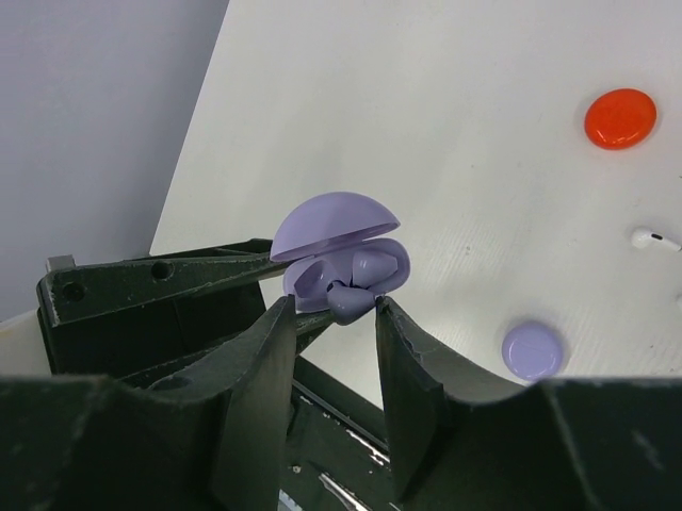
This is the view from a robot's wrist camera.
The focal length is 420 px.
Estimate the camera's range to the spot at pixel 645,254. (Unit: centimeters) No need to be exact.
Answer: 33 cm
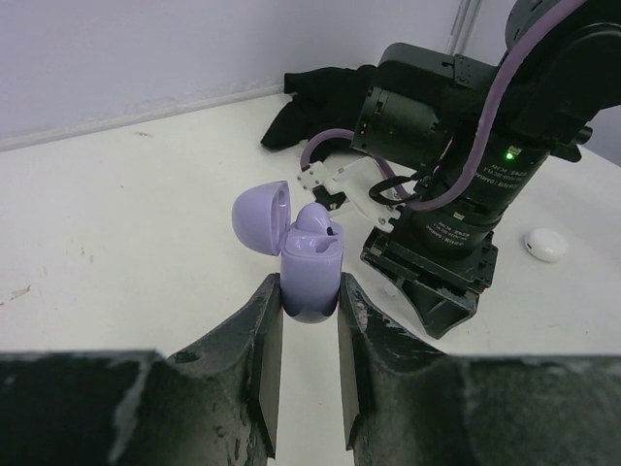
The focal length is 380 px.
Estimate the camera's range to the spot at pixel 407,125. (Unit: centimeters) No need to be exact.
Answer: 23 cm
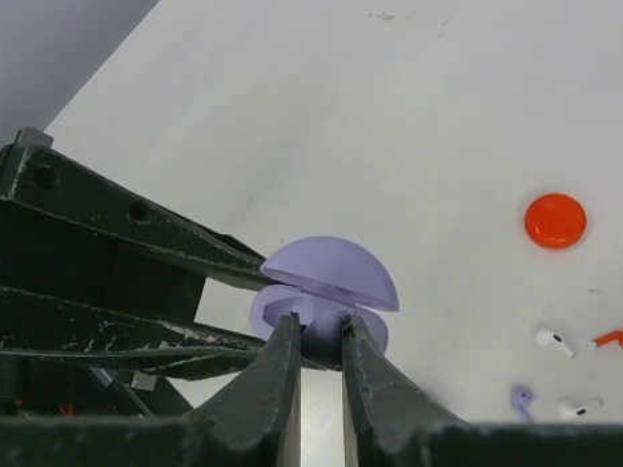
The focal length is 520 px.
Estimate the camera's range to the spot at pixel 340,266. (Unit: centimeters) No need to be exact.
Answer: 16 cm
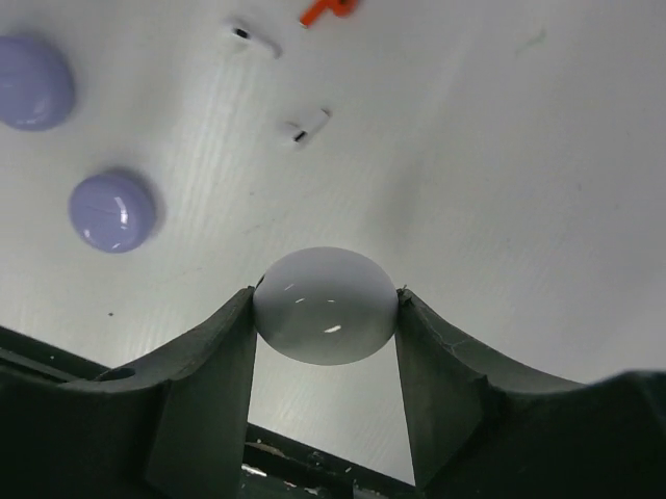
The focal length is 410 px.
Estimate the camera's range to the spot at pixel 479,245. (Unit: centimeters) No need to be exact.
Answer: 25 cm
